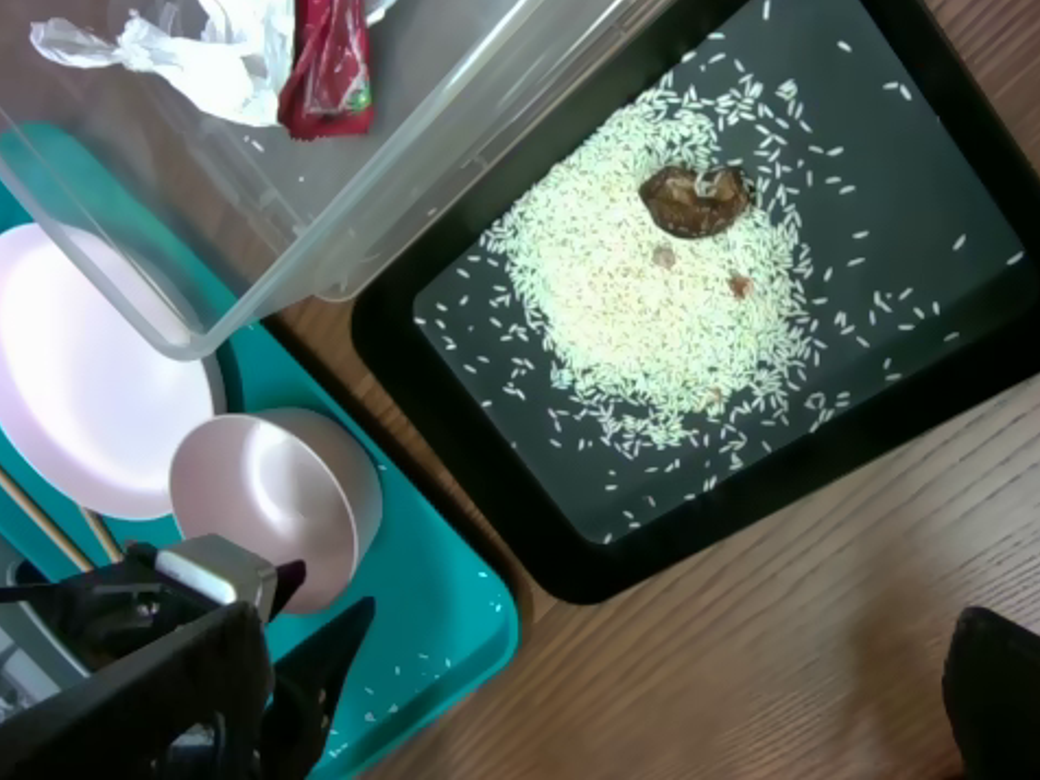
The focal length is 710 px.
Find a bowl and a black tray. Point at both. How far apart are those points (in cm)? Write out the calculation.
Bowl: pixel (272, 477), depth ≈ 41.2 cm
Black tray: pixel (1010, 278), depth ≈ 28.4 cm
Difference across the image ≈ 37.0 cm
Depth difference = 41.2 − 28.4 = 12.8 cm
Straight-line distance = √(difference across the image² + depth difference²) = √(37.0² + 12.8²) = 39.2 cm
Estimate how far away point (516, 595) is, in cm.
41.1
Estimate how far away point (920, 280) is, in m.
0.293
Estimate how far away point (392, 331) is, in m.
0.366
